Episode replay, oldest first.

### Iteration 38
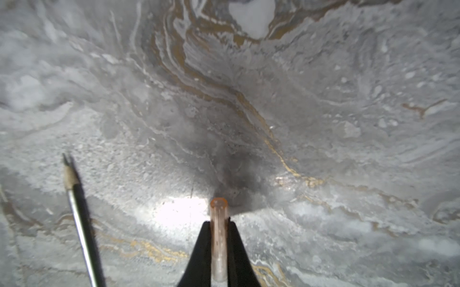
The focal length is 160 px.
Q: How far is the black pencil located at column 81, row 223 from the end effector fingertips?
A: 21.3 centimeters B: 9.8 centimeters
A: B

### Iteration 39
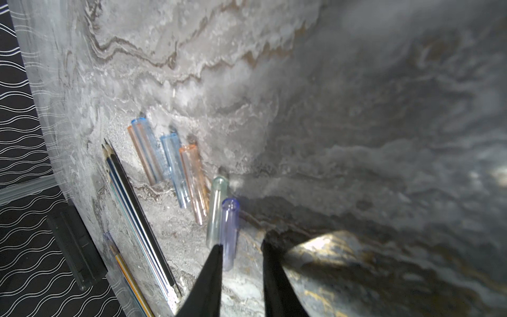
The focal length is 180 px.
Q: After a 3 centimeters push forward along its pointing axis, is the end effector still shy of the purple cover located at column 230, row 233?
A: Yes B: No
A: B

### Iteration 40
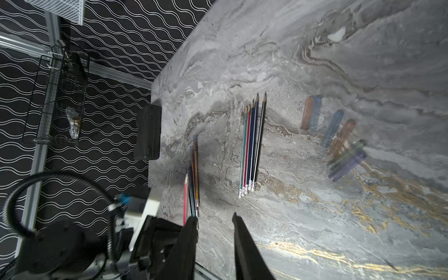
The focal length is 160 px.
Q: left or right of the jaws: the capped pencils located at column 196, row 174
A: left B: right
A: A
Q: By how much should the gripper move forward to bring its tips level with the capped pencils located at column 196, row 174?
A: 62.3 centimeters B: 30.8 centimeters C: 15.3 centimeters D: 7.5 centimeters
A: B
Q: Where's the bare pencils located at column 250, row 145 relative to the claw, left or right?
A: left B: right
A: B
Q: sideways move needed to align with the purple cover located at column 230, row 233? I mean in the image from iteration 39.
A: Left: 1.0 centimeters.
